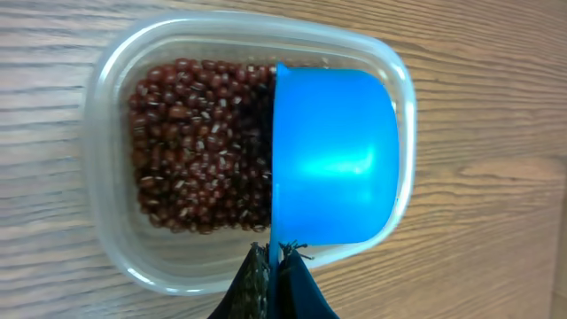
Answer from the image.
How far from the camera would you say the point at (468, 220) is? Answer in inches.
Approximately 12.8 in.
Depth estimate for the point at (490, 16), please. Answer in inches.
Approximately 11.8 in.
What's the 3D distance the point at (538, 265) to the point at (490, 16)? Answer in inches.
Approximately 14.2 in.
